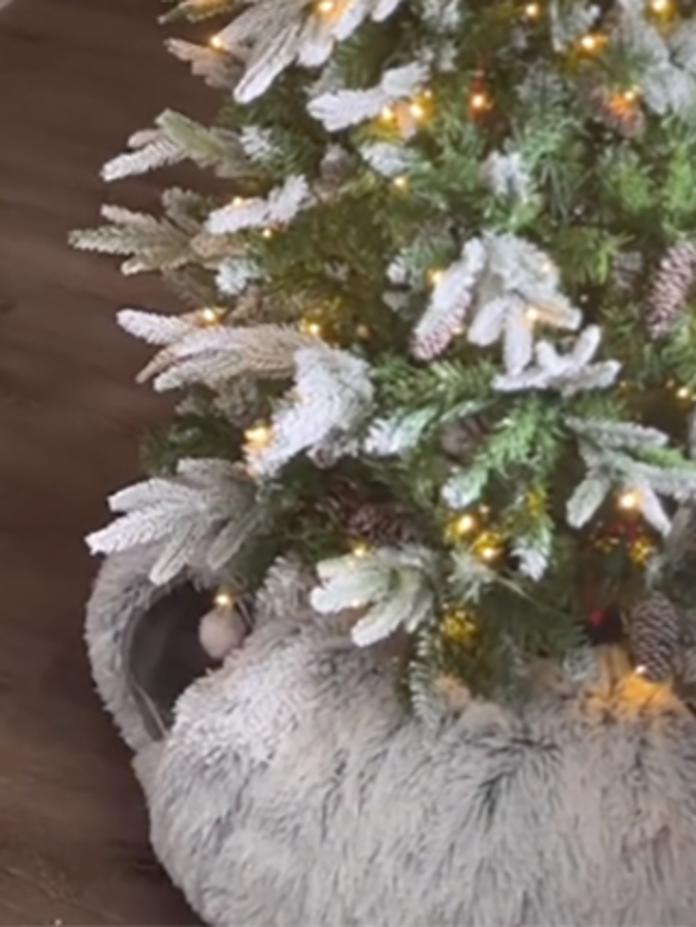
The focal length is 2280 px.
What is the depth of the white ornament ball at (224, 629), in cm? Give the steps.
Edge pixels: (221, 604), (221, 662)
Real span ≈ 4.8 cm
Span in the image = 662 - 604 = 58 px
Distance from the camera = focal length × real span / span in the image = 2280 × 4.8 / 58 = 188.7 cm
